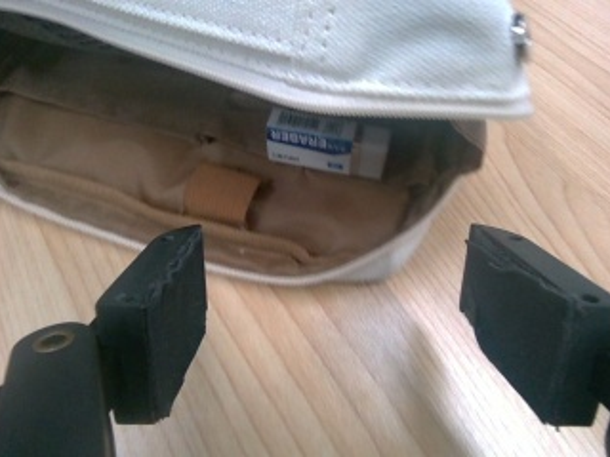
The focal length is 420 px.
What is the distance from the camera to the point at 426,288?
5.70 inches

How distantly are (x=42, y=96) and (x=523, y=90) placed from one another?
19.4 cm

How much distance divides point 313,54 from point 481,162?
7.2cm

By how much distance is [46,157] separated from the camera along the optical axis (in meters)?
0.175

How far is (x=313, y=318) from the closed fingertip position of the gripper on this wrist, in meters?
0.039

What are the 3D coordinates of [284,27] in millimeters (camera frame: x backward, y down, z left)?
(-95, -46, 5)

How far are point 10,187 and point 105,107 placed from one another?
5.1 cm

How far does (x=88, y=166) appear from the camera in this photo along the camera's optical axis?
17.2 cm

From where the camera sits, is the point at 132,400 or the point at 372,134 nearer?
the point at 132,400

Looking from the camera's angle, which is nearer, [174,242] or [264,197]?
[174,242]

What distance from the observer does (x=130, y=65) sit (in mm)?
188

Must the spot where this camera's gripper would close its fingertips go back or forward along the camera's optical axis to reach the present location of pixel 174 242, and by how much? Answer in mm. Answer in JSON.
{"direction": "back", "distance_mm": 25}

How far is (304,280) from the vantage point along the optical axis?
144 mm

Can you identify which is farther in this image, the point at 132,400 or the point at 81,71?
the point at 81,71

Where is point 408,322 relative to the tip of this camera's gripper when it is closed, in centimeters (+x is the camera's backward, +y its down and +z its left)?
(-2.8, 2.3, -2.8)

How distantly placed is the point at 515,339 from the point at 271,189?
0.327ft

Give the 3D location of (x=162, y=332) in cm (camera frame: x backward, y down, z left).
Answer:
(-7.2, 1.8, 2.5)

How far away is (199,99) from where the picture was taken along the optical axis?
7.00 inches

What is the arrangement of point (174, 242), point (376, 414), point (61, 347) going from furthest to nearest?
point (376, 414) > point (174, 242) > point (61, 347)

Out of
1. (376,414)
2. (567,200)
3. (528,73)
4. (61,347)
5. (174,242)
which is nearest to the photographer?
(61,347)

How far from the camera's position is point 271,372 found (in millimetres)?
136

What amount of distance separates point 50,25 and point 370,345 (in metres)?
0.152

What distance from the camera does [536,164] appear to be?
0.537 feet

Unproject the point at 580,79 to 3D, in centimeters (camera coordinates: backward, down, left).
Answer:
(-18.2, -6.6, -12.0)

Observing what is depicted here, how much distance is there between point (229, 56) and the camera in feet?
0.339

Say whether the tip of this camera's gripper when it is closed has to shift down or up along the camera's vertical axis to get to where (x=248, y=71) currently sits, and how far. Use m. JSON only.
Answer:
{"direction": "up", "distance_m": 0.047}

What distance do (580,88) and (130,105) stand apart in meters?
0.196
